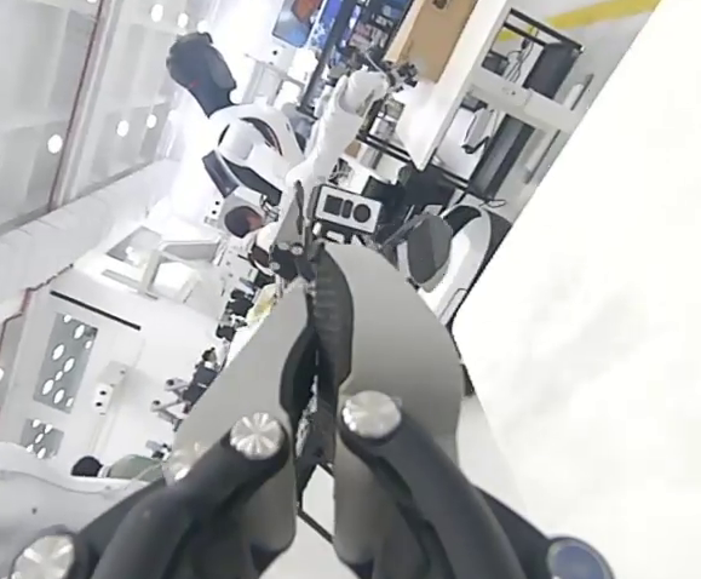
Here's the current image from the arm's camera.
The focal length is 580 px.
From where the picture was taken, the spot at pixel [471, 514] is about 7cm away.
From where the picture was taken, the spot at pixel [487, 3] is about 159cm away.
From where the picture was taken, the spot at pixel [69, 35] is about 476cm away.
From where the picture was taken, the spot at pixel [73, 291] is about 527cm away.
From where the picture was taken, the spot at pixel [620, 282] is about 45cm away.
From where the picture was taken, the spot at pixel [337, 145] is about 155cm away.
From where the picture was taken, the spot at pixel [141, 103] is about 542cm away.
